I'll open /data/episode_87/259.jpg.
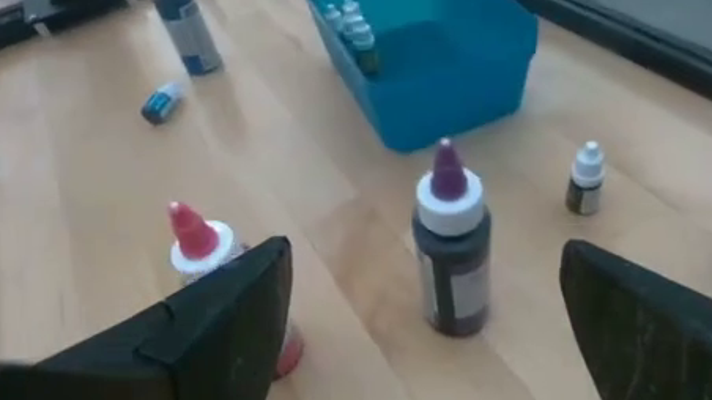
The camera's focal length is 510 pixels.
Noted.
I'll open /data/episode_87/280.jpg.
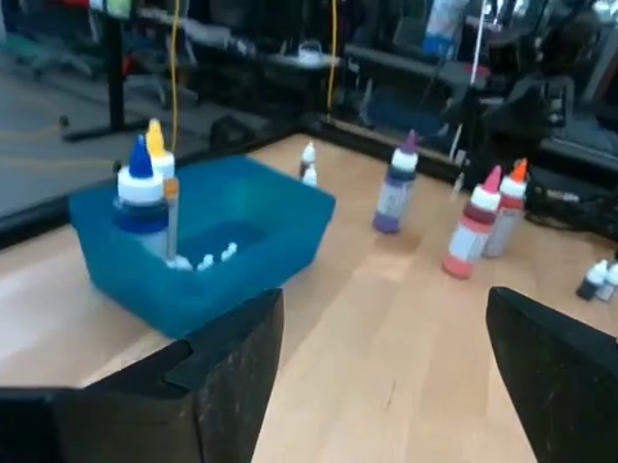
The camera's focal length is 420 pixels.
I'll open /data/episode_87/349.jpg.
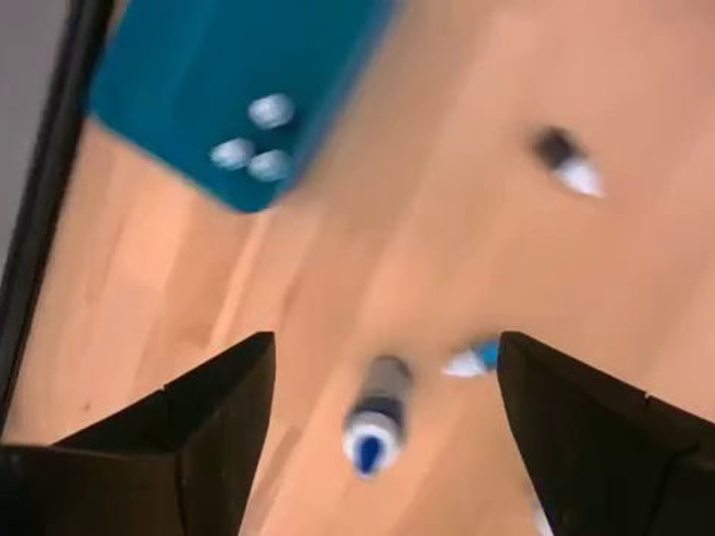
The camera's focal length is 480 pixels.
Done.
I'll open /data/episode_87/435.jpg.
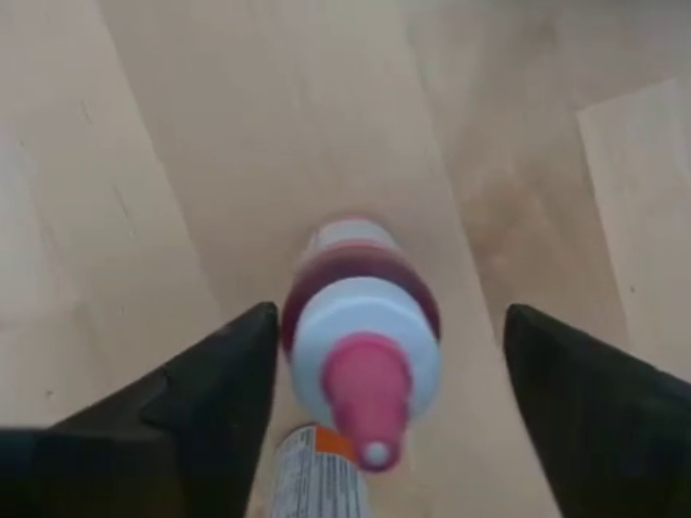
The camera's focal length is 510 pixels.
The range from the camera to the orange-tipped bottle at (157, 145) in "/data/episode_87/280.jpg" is 0.307 m.
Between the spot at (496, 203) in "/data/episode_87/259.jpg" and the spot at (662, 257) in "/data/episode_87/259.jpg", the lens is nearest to the spot at (662, 257) in "/data/episode_87/259.jpg".
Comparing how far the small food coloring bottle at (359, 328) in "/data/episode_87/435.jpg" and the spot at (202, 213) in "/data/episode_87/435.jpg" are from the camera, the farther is the spot at (202, 213) in "/data/episode_87/435.jpg".
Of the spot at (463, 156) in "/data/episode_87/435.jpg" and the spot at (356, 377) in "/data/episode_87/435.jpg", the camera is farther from the spot at (463, 156) in "/data/episode_87/435.jpg".
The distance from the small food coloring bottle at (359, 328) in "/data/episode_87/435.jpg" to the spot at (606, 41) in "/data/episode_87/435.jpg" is 0.147 m.
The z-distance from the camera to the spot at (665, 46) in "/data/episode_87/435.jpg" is 0.171 m.
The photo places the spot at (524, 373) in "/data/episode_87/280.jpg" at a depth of 0.083 m.
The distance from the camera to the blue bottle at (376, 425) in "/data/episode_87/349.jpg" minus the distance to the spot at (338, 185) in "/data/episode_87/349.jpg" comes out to -0.076 m.
